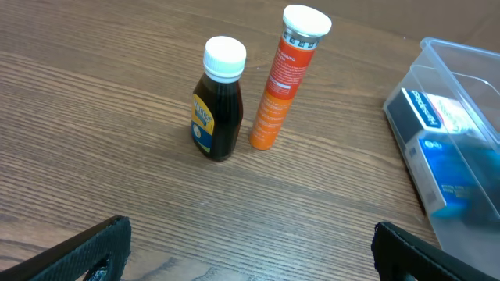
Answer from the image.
Input: For alignment with the orange tube near (283, 86), how much vertical motion in the tool frame does the gripper need?
Output: Up: 2.2 centimetres.
Input: tcp to the dark bottle near (217, 109) along the approach axis, how far
Output: 12.1 centimetres.
Input: What is the depth gap between the gripper fingertips and the orange tube near (283, 86), along the approach direction only?
Output: 13.3 centimetres.
Input: Left or right of the claw is the dark bottle near (217, 109)?
Output: Left.
Input: Need the left-right offset of the orange tube near (283, 86) wrt the fingertips.
Output: Right: 2.7 centimetres.
